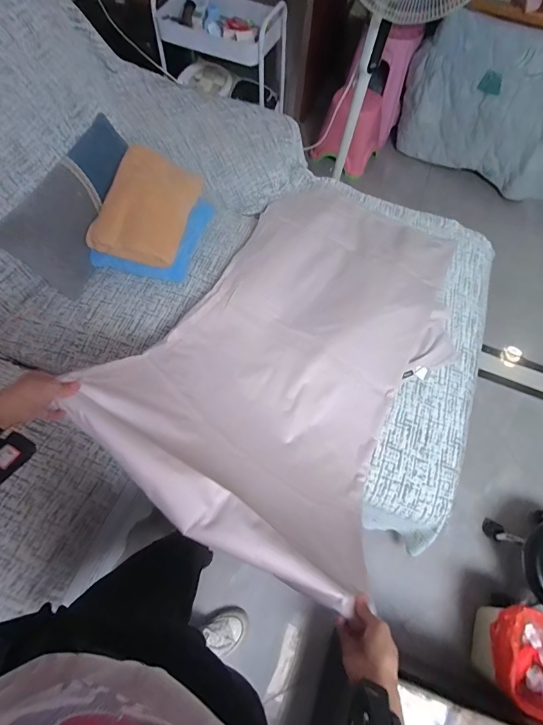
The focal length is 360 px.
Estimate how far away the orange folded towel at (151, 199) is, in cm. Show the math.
Opposite edges: (158, 152), (108, 255)
Real span ≈ 32.7 cm
Span in the image = √((158 − 108)² + (255 − 152)²) = 114 px
Distance from the camera = focal length × real span ÷ span in the image = 360 × 32.7 ÷ 114 = 103.3 cm
